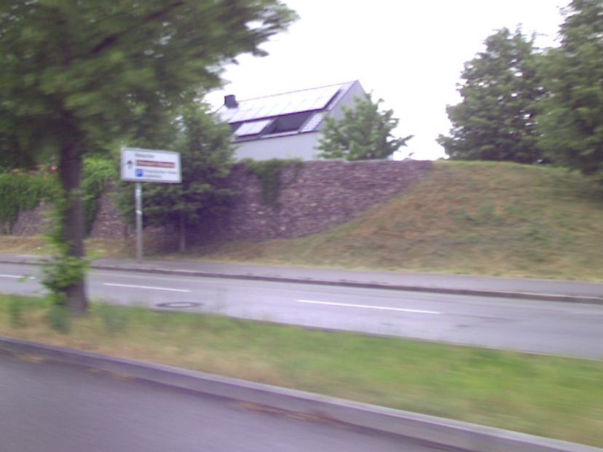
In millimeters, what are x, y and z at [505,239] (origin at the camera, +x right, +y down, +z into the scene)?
(5883, 366, 21124)

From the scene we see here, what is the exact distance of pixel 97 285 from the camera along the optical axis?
10.1 metres

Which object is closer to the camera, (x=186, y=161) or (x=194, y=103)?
(x=194, y=103)

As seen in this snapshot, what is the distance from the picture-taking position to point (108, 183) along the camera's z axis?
32.4m

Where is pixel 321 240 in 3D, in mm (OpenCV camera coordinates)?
(666, 477, 24604)

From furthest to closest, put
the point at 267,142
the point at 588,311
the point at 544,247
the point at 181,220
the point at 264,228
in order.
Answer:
1. the point at 267,142
2. the point at 181,220
3. the point at 264,228
4. the point at 544,247
5. the point at 588,311

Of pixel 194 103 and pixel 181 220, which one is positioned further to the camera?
pixel 181 220

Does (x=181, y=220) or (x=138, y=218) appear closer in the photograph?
(x=138, y=218)

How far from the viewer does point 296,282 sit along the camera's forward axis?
58.5 feet

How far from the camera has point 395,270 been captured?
2018cm

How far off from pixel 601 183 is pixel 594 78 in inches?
170

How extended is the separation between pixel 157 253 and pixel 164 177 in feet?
16.9

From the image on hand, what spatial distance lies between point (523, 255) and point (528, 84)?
12478mm

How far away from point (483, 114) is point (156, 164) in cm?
1426

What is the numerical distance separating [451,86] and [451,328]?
75.8 feet

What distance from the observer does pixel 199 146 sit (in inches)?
1060

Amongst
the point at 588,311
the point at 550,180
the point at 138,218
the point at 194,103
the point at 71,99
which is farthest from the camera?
the point at 550,180

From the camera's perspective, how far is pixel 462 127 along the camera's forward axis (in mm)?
31314

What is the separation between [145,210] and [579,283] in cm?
1481

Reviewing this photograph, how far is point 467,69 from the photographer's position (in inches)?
1277

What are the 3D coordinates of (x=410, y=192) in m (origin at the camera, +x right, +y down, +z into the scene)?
(3.70, -1.12, 24.70)

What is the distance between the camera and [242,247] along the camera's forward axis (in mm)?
26580

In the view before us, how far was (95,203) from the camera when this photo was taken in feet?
107
